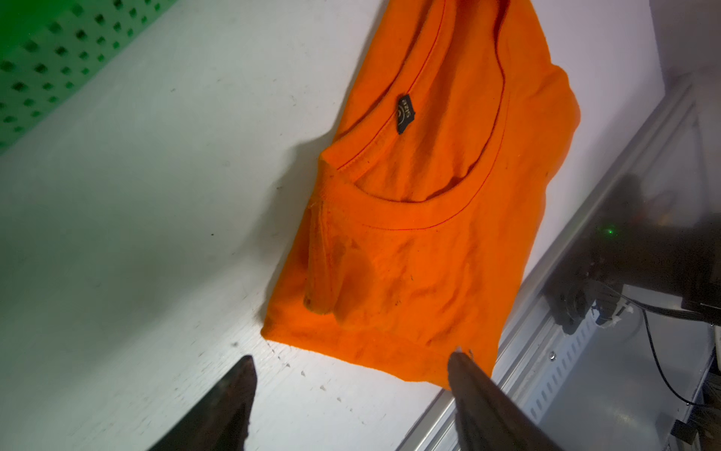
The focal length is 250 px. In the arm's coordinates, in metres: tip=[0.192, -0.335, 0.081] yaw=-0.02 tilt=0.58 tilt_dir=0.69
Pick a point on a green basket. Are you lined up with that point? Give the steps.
Green basket: at (61, 38)
Going straight down, the gripper lands at: (311, 305)
Error right in the image ≈ -0.090 m
Error up in the image ≈ 0.111 m
Image right, in the arm's axes = (cos(yaw), sin(yaw)) = (cos(-0.02), sin(-0.02)) = (1.000, -0.020)
Image up, in the arm's axes = (-sin(yaw), cos(yaw)) = (0.020, 1.000)
Move = error right × image right + error up × image up = -0.090 × (1.000, -0.020) + 0.111 × (0.020, 1.000) = (-0.088, 0.113) m
Target = tip + move = (0.192, -0.335) + (-0.088, 0.113) = (0.104, -0.222) m
Distance to move = √((-0.088)² + 0.113²) = 0.143 m
Lined up (within 0.02 m)? 0.143 ≥ 0.02, so no
